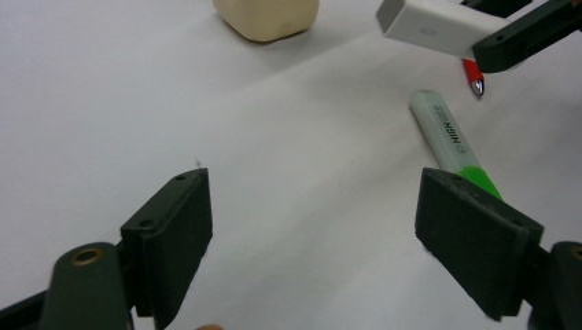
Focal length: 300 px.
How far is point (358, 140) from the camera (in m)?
0.220
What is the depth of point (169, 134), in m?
0.203
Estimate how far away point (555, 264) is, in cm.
6.0
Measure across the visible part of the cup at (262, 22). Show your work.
Physical size ≈ 8.3 cm
Edge pixels: (225, 22), (313, 22)
Size in the image = 313 − 225 = 88 px
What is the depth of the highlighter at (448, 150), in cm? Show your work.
Physical size ≈ 2.5 cm
Edge pixels: (436, 158), (466, 141)
Size in the image = √((466 − 436)² + (158 − 141)²) = 34 px
Distance = focal length × physical size ÷ size in the image = 300 × 2.5 ÷ 34 = 22.1 cm
